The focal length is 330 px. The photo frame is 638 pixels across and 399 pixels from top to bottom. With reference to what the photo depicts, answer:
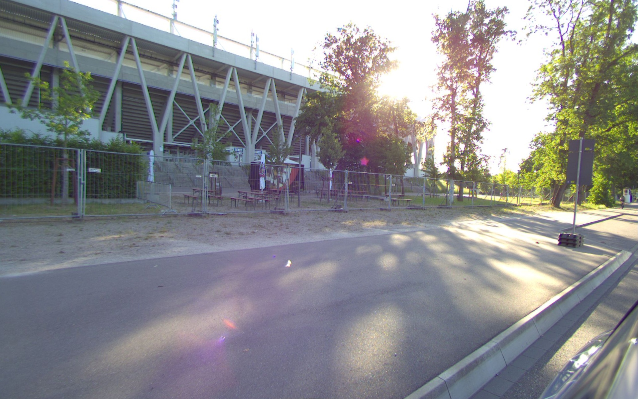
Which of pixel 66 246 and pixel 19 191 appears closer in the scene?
pixel 66 246

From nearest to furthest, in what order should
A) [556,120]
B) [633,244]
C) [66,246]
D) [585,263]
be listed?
[66,246] < [585,263] < [633,244] < [556,120]

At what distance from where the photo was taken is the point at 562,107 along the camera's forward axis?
31.9 m

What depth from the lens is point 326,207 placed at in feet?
60.7

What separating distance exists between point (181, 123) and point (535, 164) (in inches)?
3149

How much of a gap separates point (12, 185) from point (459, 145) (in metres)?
31.5

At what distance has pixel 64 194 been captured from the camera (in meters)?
12.2

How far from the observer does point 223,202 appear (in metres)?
17.7

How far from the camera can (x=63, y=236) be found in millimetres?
6904

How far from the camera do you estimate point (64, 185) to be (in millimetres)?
12187

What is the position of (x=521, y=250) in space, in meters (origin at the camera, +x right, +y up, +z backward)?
(4.95, -1.26, -7.90)

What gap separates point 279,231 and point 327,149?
43.8 feet

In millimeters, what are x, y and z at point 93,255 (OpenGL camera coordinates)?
(-3727, -960, -5548)

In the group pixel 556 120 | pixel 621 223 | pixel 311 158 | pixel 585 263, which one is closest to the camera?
pixel 585 263

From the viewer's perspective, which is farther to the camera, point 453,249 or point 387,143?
point 387,143

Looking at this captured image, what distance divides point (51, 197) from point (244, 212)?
781 cm

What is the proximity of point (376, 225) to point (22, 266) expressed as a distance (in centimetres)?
925

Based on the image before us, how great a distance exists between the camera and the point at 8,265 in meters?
4.82

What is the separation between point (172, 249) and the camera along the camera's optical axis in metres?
6.26

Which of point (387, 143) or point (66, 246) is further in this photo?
point (387, 143)

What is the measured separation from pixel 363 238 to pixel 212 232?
3874 mm

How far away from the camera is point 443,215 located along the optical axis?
16361 millimetres

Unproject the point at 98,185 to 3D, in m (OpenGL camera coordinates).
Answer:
(-9.53, 0.45, -14.53)
